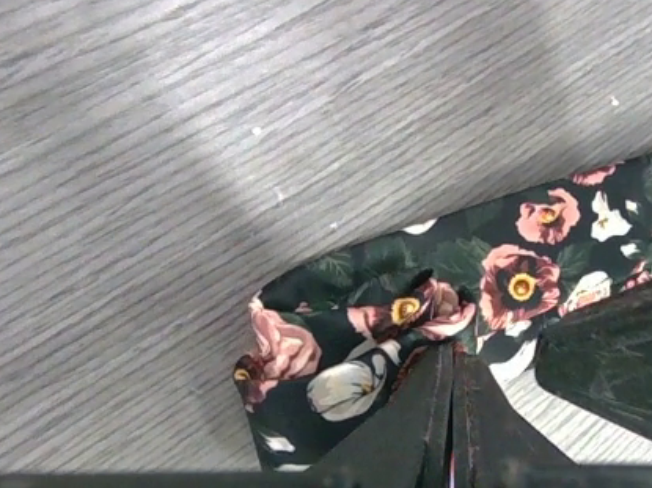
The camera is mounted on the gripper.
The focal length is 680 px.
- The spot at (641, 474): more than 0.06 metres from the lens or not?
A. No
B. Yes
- A. No
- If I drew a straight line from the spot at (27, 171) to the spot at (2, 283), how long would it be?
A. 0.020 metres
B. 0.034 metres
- A. 0.020 metres
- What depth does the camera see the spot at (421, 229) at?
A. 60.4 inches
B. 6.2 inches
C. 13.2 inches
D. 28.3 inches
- B. 6.2 inches
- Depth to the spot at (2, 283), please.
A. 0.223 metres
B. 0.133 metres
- B. 0.133 metres
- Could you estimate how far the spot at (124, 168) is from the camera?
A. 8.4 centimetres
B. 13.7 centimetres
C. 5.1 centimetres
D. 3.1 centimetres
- B. 13.7 centimetres
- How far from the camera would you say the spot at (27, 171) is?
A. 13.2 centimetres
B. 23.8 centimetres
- A. 13.2 centimetres
